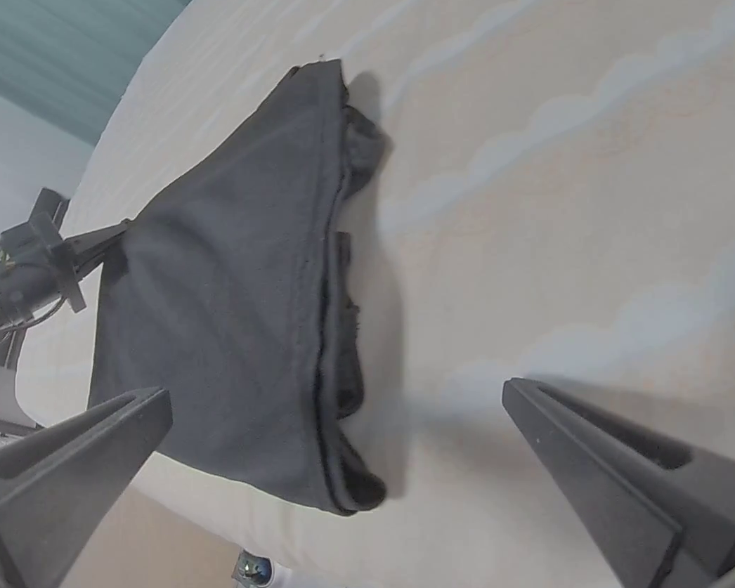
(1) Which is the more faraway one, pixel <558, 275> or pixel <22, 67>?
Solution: pixel <22, 67>
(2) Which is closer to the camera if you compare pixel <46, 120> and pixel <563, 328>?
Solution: pixel <563, 328>
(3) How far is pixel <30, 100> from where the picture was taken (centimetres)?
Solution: 153.4
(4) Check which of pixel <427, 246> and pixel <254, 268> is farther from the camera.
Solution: pixel <254, 268>
